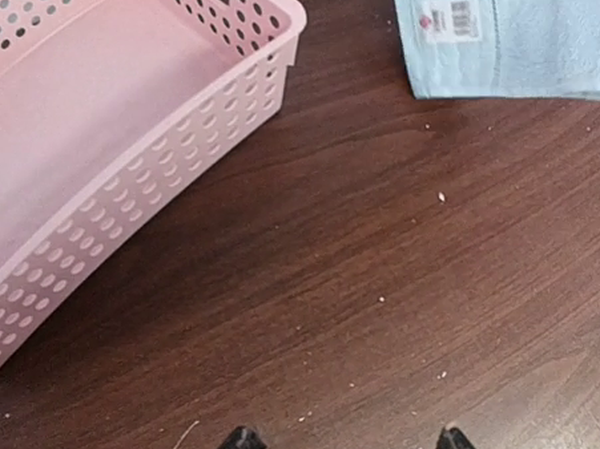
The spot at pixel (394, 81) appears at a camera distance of 31 centimetres.
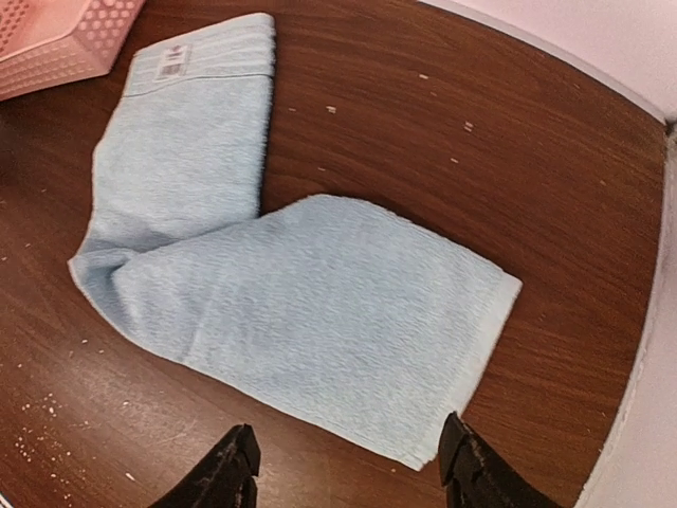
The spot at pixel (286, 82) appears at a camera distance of 28 centimetres.
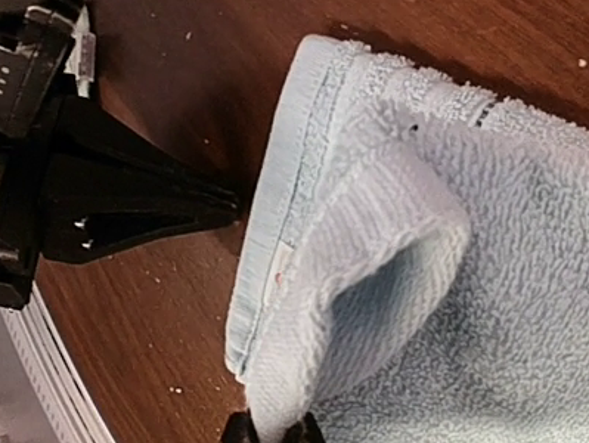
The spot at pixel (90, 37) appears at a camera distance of 27 centimetres.
